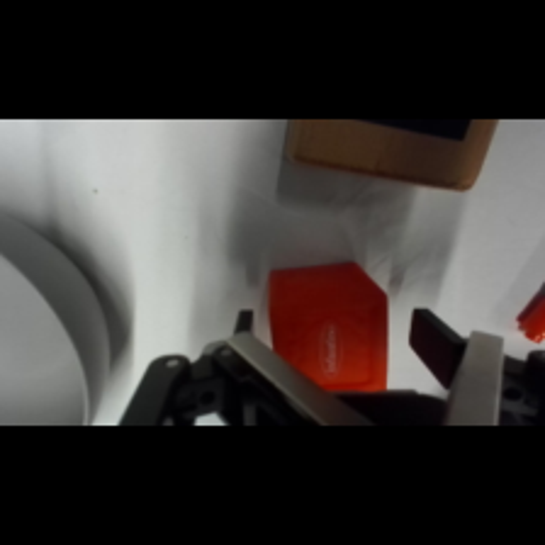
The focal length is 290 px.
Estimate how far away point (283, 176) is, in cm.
16.8
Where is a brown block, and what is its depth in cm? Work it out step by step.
Position in the image: (424, 156)
Edges: (288, 154), (485, 154)
Size in the image = 485 − 288 = 197 px
Physical size ≈ 8.9 cm
Depth = focal length × physical size ÷ size in the image = 290 × 8.9 ÷ 197 = 13.1 cm
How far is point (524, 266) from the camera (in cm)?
18.5
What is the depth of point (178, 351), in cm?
20.0
